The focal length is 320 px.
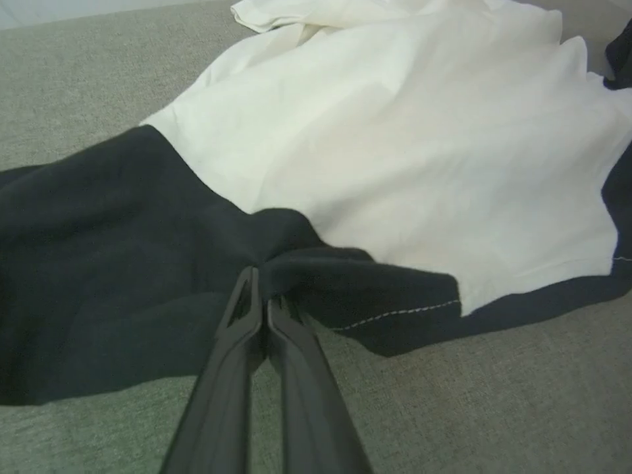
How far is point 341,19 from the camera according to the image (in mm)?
221

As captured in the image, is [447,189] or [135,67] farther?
[135,67]

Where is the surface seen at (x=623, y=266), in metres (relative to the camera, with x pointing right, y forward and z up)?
(0.159, 0.181, -0.015)

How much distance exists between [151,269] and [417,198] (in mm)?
120

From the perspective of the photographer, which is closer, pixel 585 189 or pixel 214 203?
pixel 214 203

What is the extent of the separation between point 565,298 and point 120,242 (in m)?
0.205

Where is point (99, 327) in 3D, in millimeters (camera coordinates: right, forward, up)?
(-83, 117, -35)

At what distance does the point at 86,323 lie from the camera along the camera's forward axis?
0.384 ft

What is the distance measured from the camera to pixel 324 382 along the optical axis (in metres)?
0.062

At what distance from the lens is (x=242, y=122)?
0.157 meters

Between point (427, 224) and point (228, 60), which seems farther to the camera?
point (228, 60)

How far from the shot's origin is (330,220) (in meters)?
0.142

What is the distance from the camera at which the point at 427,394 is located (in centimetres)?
14.0

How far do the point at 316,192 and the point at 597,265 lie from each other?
0.150 metres

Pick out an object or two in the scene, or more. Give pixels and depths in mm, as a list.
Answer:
- garment (384,158): 155 mm

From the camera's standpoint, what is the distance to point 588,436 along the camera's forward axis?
5.90 inches

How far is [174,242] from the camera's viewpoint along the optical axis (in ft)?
0.443

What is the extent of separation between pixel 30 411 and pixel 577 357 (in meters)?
0.229
